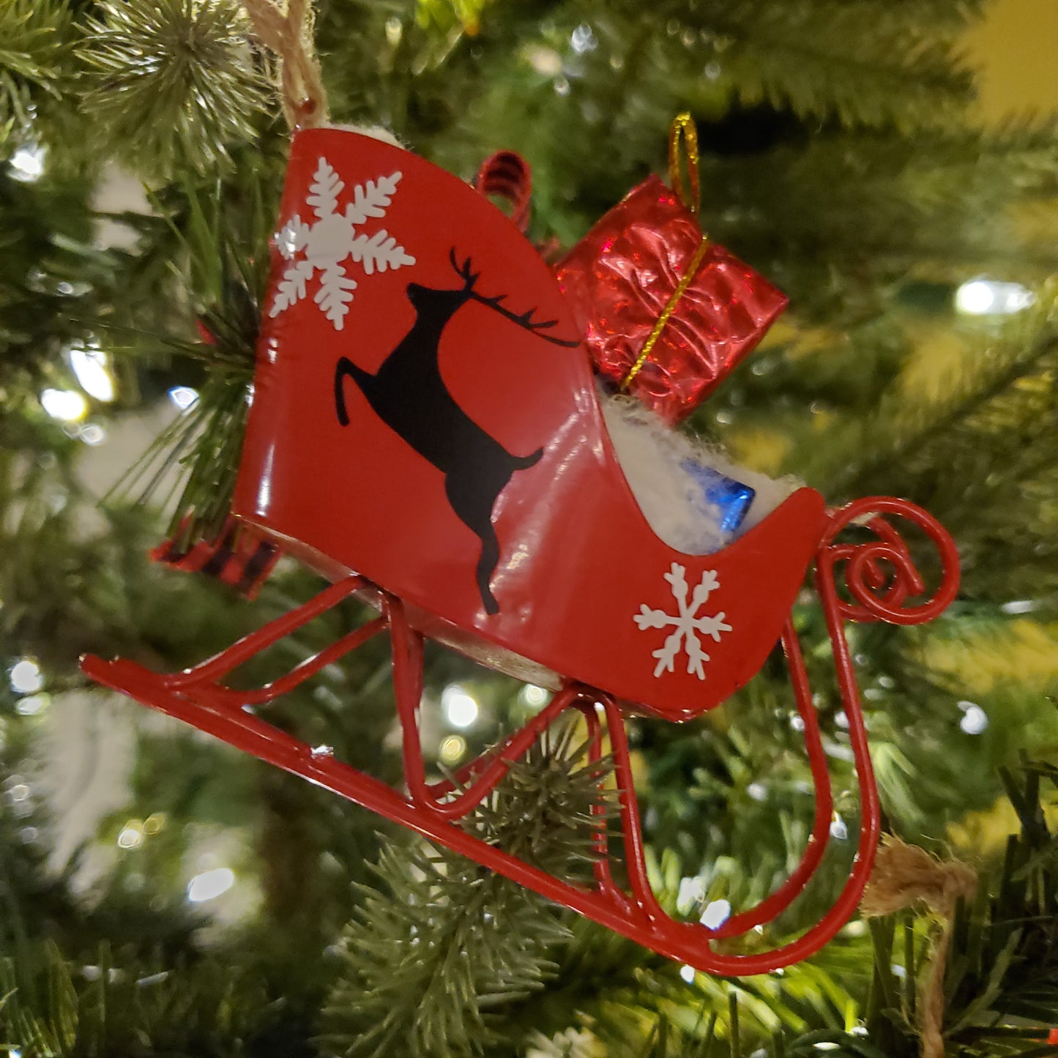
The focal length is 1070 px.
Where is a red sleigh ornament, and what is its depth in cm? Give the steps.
Position in the image: (503, 529)
Endpoints: (274, 250), (839, 922)
Size in pixels = √((839 − 274)² + (922 − 250)²) = 878 px
True size ≈ 10.2 cm
Distance = focal length × true size / size in pixels = 1070 × 10.2 / 878 = 12.4 cm
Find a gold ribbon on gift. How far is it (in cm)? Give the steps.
Position in the image: (693, 203)
Endpoints: (625, 389), (693, 118)
Size in pixels = √((693 − 625)² + (389 − 118)²) = 279 px
True size ≈ 3.6 cm
Distance = focal length × true size / size in pixels = 1070 × 3.6 / 279 = 13.8 cm
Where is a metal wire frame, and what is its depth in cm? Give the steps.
Position in the image: (482, 777)
Endpoints: (89, 675), (863, 739)
Size in pixels = √((863 − 89)² + (739 − 675)²) = 777 px
True size ≈ 9.5 cm
Distance = focal length × true size / size in pixels = 1070 × 9.5 / 777 = 13.1 cm
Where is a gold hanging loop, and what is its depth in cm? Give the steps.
Position in the image: (677, 159)
Endpoints: (680, 114), (695, 216)
Size in pixels = √((695 − 680)² + (216 − 114)²) = 103 px
True size ≈ 1.4 cm
Distance = focal length × true size / size in pixels = 1070 × 1.4 / 103 = 14.5 cm
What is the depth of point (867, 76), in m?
0.168
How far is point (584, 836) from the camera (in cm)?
13.0
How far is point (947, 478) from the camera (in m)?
0.173
